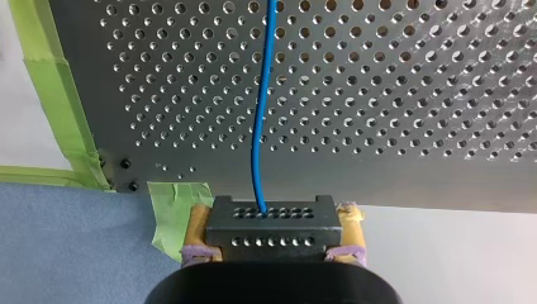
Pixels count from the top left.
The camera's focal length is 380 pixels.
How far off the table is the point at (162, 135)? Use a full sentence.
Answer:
Relative to the table, the height of the point at (162, 135) is 0 centimeters.
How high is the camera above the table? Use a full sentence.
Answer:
The lens's height over the table is 31 centimeters.
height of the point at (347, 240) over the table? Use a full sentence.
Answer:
Relative to the table, the height of the point at (347, 240) is 22 centimeters.
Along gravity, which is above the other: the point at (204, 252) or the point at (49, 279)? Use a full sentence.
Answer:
The one that's higher is the point at (204, 252).
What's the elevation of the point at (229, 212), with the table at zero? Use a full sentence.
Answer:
The point at (229, 212) is 22 centimeters above the table.
